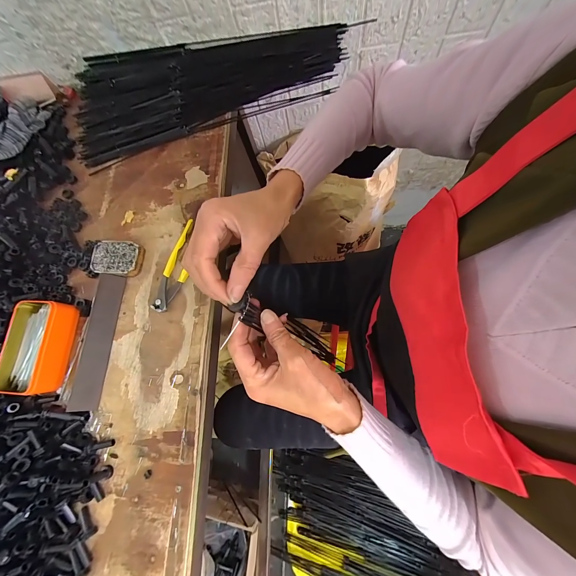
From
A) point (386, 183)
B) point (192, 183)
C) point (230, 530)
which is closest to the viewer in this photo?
point (192, 183)

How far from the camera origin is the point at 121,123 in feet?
1.636

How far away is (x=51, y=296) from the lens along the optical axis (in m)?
0.439

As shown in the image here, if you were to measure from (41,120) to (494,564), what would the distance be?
0.998 meters

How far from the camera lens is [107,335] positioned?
43.2cm

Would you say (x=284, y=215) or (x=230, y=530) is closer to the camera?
(x=284, y=215)

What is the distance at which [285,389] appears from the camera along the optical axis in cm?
22.6

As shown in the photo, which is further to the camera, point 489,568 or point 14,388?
point 14,388

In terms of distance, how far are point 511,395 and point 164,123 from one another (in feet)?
2.101

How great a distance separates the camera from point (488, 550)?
250 millimetres

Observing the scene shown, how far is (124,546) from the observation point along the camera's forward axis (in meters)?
0.347

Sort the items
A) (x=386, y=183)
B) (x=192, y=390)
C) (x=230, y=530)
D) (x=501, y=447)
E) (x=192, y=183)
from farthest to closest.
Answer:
(x=230, y=530)
(x=386, y=183)
(x=192, y=183)
(x=192, y=390)
(x=501, y=447)

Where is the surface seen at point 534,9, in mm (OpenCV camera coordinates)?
(425, -480, 441)

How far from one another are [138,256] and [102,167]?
23.3 cm

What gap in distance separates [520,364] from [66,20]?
82.3 centimetres

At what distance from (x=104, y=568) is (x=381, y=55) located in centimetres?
95.9

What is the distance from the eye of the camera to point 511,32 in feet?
0.648

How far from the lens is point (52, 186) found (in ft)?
1.683

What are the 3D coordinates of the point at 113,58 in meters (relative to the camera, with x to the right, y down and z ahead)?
(-0.346, -0.457, 0.508)

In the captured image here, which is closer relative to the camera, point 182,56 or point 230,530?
point 182,56

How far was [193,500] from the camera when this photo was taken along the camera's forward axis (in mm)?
357

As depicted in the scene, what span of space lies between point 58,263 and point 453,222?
2.000ft

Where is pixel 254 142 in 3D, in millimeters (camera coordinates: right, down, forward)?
(-89, -388, 680)
